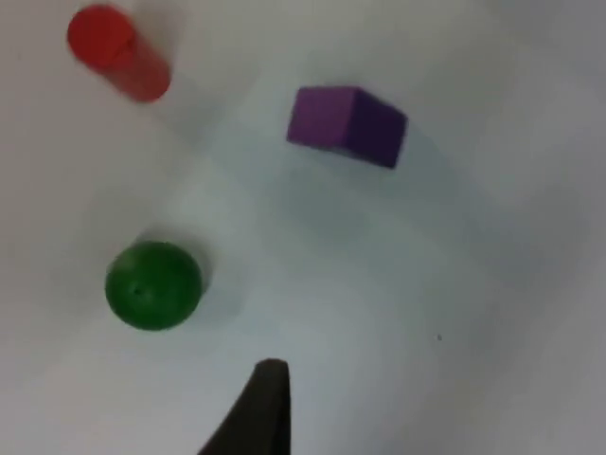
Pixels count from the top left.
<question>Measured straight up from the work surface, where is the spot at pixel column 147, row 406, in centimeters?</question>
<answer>Its height is 0.0 cm.</answer>
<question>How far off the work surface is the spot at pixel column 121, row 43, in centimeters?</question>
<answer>It's 5.8 cm up.</answer>
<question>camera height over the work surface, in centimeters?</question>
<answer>The camera is at 29.7 cm.</answer>
